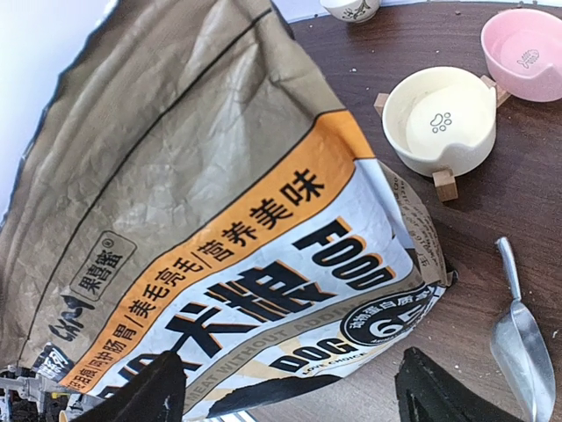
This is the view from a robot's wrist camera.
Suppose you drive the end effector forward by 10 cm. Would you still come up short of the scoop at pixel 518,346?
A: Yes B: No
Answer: B
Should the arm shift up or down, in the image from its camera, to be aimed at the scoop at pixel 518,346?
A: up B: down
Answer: B
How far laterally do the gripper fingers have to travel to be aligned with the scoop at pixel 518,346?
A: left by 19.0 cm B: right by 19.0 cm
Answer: B
